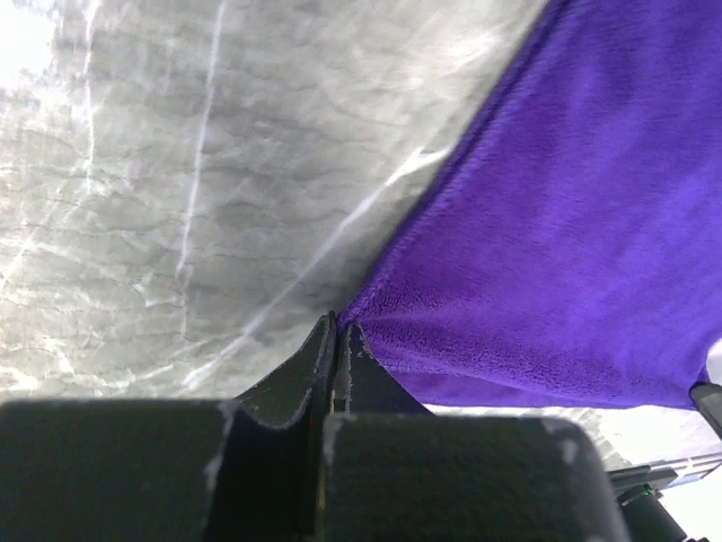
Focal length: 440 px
Relative to the camera, the point at x=385, y=344 sits at a depth of 157 mm.
The point at x=591, y=57 is at a depth of 124 mm.
Measured from the camera, the point at x=244, y=244 is 126 mm away.
The point at x=89, y=320 appears at a camera distance of 124 mm.
The distance between the camera and the point at x=421, y=227 comes out to 142 mm.
Of the point at x=706, y=356 and the point at x=349, y=202, the one nearer the lens is the point at x=349, y=202.
